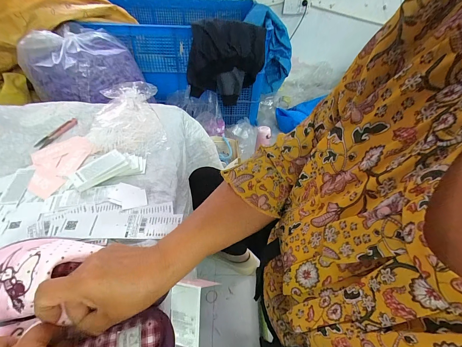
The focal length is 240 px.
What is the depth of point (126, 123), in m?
0.55
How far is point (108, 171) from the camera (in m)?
0.45
